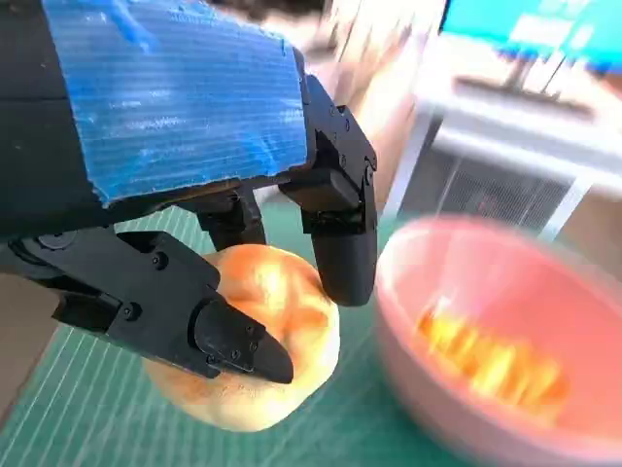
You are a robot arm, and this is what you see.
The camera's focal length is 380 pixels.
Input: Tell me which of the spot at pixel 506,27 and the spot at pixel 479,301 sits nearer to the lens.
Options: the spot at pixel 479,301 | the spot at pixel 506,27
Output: the spot at pixel 479,301
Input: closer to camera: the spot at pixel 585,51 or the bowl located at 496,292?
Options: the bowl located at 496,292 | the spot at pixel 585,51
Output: the bowl located at 496,292
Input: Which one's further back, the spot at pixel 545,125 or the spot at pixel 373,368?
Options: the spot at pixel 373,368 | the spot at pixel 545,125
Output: the spot at pixel 545,125
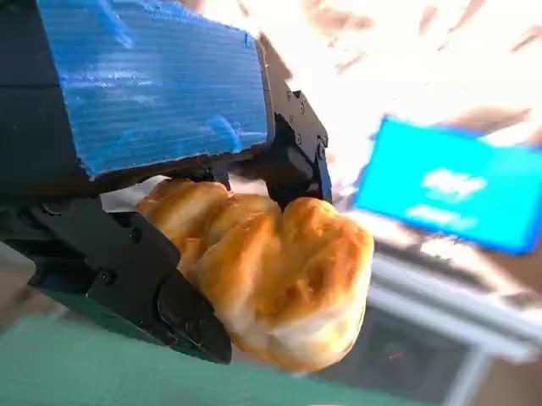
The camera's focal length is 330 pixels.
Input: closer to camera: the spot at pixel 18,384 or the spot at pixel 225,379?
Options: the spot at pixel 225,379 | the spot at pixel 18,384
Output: the spot at pixel 18,384
